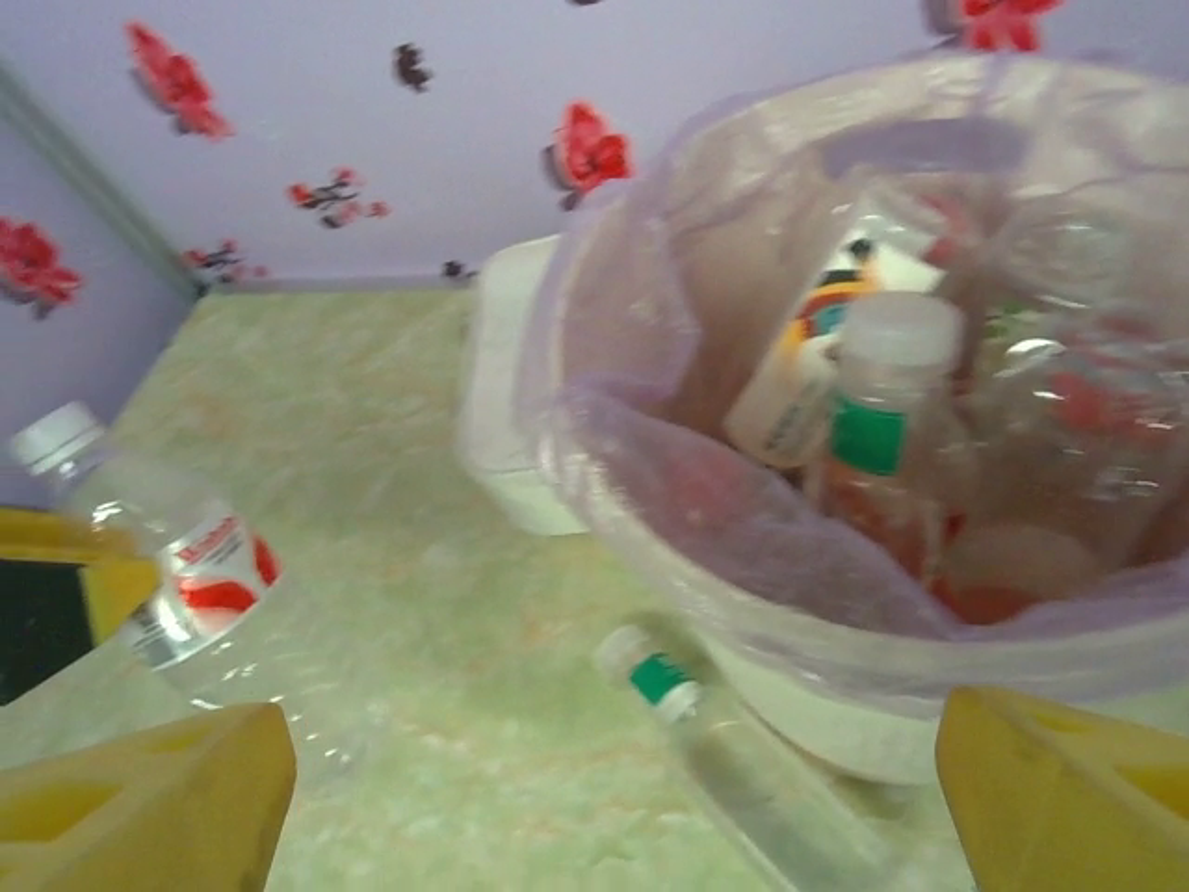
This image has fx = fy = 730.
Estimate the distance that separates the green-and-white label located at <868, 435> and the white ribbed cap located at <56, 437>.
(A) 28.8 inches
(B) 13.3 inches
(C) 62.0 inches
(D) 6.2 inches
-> B
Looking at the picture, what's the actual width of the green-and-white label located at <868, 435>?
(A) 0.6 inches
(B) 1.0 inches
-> B
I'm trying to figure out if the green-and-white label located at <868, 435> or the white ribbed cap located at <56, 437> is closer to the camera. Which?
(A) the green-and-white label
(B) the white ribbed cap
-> A
